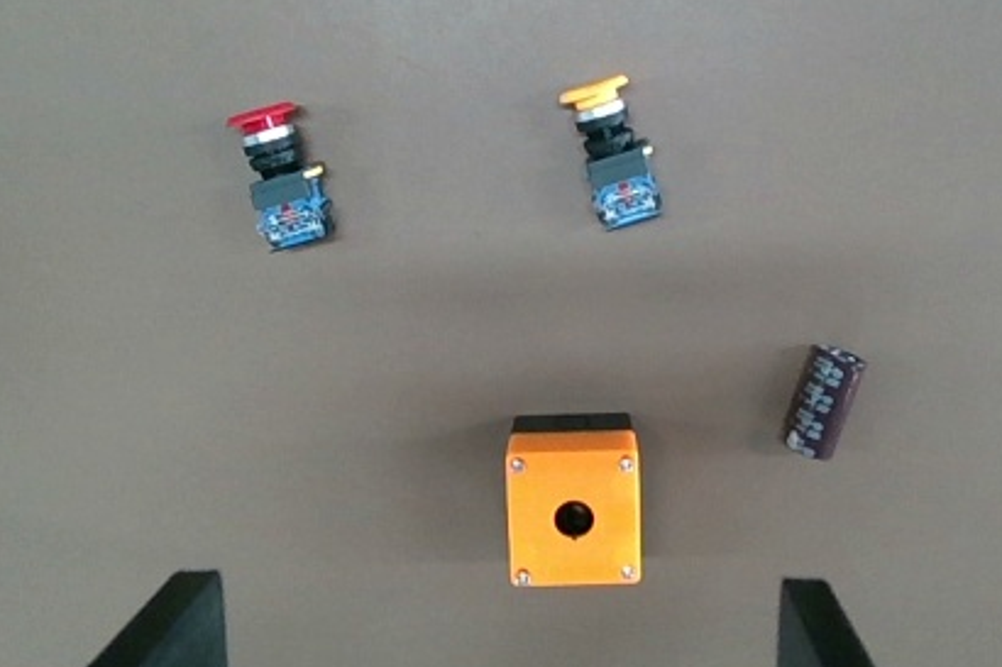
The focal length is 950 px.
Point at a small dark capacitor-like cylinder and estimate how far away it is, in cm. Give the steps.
Pixel: (822, 401)
Opposite edges: (804, 453), (840, 347)
Apparent size = √((840 − 804)² + (453 − 347)²) = 112 px
Physical size ≈ 6.5 cm
Depth = focal length × physical size ÷ apparent size = 950 × 6.5 ÷ 112 = 55.1 cm
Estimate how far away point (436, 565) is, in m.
0.585
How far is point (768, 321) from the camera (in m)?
0.558
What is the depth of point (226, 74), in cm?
53.3
